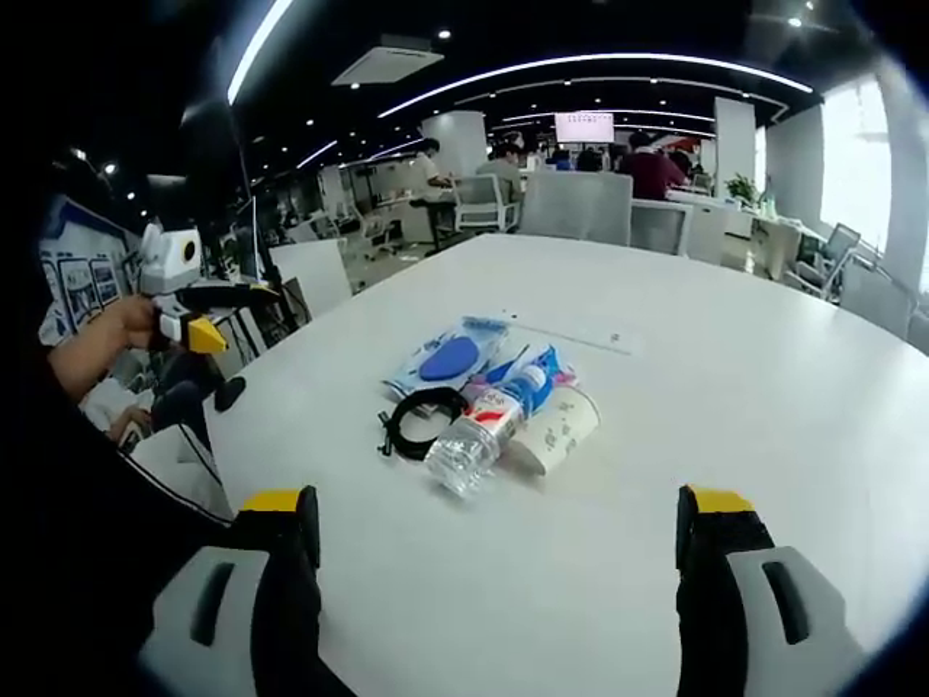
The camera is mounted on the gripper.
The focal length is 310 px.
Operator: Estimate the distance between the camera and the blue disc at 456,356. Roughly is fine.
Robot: 502 millimetres
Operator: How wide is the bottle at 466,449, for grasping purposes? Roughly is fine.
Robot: 51 millimetres
